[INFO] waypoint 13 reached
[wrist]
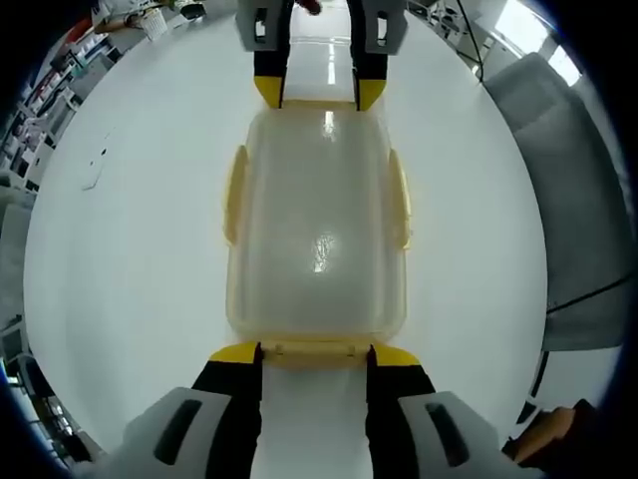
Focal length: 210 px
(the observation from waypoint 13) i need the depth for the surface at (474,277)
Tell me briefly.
Looks like 12.8 centimeters.
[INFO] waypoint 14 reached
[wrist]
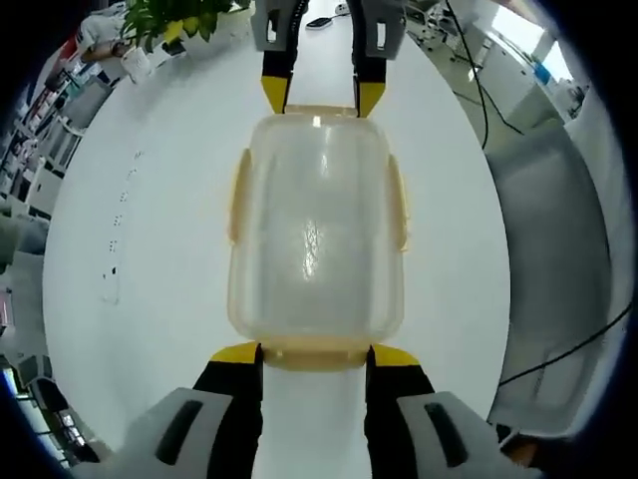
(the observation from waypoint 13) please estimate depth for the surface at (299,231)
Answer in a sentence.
I'd say 13.3 centimeters.
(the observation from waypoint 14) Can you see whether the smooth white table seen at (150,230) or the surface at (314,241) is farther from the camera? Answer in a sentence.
I'd go with the smooth white table seen at (150,230).
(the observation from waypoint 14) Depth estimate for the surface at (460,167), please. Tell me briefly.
23.3 centimeters, roughly.
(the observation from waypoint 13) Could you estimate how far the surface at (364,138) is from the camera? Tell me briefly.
14.8 centimeters.
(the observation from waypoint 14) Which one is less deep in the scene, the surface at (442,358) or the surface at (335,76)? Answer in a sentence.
The nearer one is the surface at (442,358).
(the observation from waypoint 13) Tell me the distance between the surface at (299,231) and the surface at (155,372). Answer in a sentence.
I'd say 16.7 centimeters.
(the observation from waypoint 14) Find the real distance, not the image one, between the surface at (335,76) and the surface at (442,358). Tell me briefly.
Around 44.5 centimeters, point to point.
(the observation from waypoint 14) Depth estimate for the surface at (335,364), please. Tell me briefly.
Around 10.9 centimeters.
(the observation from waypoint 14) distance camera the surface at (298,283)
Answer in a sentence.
I'd estimate 17.4 centimeters.
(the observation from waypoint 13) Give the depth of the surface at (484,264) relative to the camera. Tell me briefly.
13.0 centimeters, roughly.
